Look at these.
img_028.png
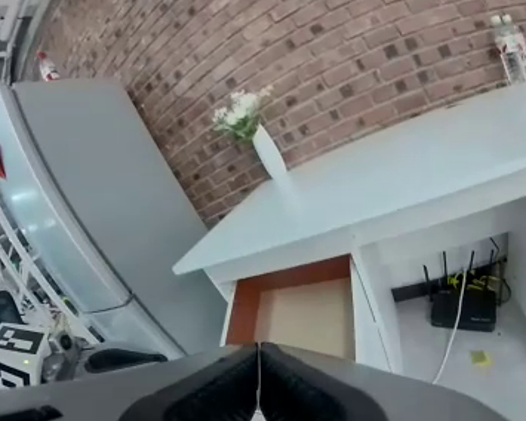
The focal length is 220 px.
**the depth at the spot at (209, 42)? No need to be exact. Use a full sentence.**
Seen from the camera, the spot at (209, 42) lies at a depth of 0.77 meters.

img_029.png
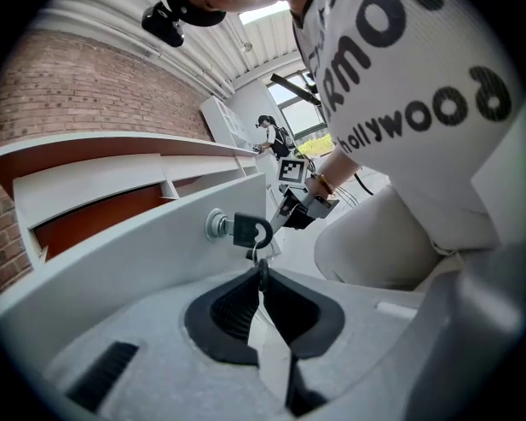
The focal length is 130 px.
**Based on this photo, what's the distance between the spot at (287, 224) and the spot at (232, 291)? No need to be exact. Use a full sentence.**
Taking depth into account, the spot at (287, 224) and the spot at (232, 291) are 0.27 meters apart.

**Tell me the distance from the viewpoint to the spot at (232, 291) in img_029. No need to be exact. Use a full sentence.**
The range from the camera to the spot at (232, 291) in img_029 is 0.07 meters.

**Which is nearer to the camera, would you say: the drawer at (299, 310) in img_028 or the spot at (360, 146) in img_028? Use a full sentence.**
Comparing the drawer at (299, 310) in img_028 and the spot at (360, 146) in img_028, the smaller distance from the camera belongs to the drawer at (299, 310) in img_028.

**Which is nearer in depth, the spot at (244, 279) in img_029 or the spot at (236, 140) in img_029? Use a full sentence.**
Of the two, the spot at (244, 279) in img_029 and the spot at (236, 140) in img_029, the one nearest the camera is the spot at (244, 279) in img_029.

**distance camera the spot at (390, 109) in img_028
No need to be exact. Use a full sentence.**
The camera is separated from the spot at (390, 109) in img_028 by 0.69 meters.

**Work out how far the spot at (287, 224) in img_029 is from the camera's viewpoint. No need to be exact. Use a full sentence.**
In camera coordinates, the spot at (287, 224) in img_029 has a depth of 0.32 meters.

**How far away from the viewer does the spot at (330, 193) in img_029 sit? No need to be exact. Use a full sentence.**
The depth of the spot at (330, 193) in img_029 is 0.28 meters.

